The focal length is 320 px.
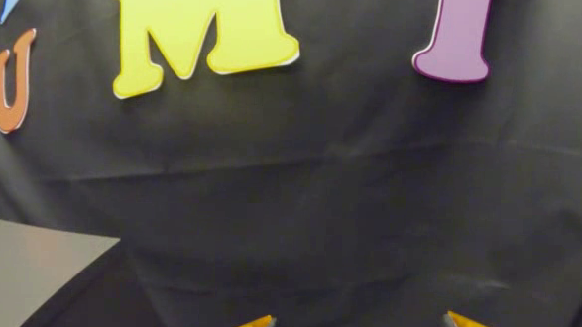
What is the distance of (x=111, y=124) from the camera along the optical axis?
22.45 inches

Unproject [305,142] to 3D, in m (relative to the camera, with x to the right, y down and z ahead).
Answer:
(0.024, -0.041, 0.531)

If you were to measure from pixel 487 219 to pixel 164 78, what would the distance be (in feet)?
2.20

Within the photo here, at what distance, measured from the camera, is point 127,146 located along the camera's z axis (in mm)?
581

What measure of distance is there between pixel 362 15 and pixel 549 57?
0.33 metres

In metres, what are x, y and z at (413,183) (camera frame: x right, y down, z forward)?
(0.216, 0.039, 0.534)

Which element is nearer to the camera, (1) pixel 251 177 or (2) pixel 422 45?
(2) pixel 422 45

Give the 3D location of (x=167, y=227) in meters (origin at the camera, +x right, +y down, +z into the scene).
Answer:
(-0.273, 0.145, 0.638)

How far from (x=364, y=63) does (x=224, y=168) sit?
12.26 inches

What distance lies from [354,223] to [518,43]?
0.49 meters

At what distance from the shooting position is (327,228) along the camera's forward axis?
0.58 metres

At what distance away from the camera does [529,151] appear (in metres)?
0.45

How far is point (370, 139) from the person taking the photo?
51.8cm

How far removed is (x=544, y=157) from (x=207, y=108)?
0.59 m

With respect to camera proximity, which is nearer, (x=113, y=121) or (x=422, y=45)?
(x=422, y=45)

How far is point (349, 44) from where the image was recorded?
461 millimetres

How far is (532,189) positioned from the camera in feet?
1.50

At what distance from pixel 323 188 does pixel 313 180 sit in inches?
0.94

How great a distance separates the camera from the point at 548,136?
419 mm

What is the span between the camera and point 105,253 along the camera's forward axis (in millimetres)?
236
